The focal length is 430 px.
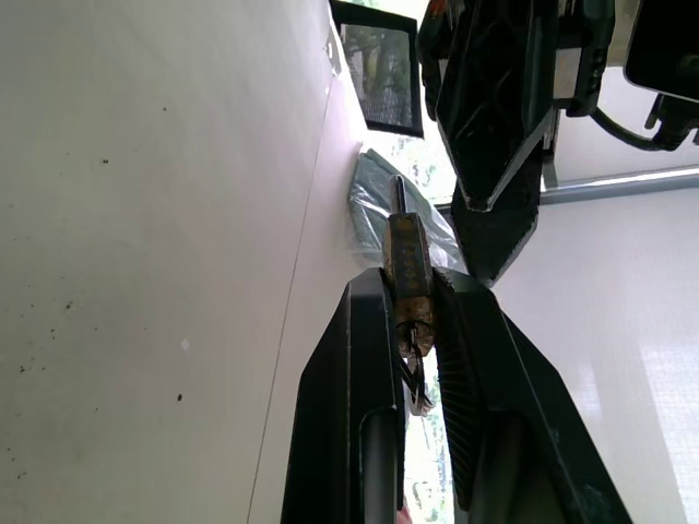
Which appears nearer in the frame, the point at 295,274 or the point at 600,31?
the point at 600,31

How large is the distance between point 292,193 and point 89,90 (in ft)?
0.756

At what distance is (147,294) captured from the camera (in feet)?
0.681

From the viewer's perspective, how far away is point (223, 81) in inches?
11.82

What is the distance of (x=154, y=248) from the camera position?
216 millimetres

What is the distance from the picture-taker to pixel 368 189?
564 millimetres

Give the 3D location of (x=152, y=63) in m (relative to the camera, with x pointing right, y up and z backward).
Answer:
(-0.102, 0.105, -0.227)

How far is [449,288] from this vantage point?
85mm

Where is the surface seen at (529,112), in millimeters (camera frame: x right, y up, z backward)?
(46, 37, -106)

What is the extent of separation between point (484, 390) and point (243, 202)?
10.82 inches

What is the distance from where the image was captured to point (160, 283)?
217 mm

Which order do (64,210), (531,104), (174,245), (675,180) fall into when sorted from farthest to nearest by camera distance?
(675,180) → (174,245) → (64,210) → (531,104)

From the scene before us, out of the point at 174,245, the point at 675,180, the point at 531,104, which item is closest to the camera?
the point at 531,104

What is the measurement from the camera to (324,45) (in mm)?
564

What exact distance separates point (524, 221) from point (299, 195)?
0.303m

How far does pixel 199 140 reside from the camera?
26.4 centimetres

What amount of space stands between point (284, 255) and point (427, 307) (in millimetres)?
295

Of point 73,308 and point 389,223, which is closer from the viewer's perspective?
point 389,223

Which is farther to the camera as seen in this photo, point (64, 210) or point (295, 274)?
point (295, 274)

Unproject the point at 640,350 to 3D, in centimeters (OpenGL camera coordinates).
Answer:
(52.6, -15.9, -75.6)

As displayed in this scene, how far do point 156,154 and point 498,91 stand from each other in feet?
0.590

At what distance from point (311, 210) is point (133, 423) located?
29.1cm

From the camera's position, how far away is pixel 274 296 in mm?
346
